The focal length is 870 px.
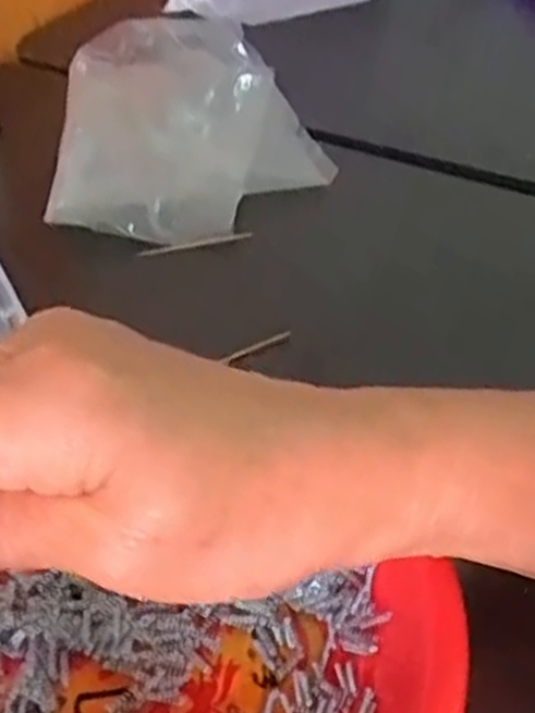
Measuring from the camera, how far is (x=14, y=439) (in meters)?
0.187

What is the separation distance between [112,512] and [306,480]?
0.044m

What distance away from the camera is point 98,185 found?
0.483m

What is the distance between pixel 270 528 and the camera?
19.8cm

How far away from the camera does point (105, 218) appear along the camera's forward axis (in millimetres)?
470

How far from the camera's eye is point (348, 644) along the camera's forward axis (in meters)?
0.280

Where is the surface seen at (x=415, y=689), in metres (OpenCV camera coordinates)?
(0.046, 0.104, 0.257)

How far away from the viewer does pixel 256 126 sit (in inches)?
20.89

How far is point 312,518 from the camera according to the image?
20.2 cm

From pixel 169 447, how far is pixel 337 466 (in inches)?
1.67

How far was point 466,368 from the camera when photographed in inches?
21.09

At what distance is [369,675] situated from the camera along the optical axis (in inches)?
10.60

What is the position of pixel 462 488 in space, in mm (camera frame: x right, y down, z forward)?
(51, 35, 219)

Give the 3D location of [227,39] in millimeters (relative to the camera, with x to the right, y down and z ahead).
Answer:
(-24, -210, 622)
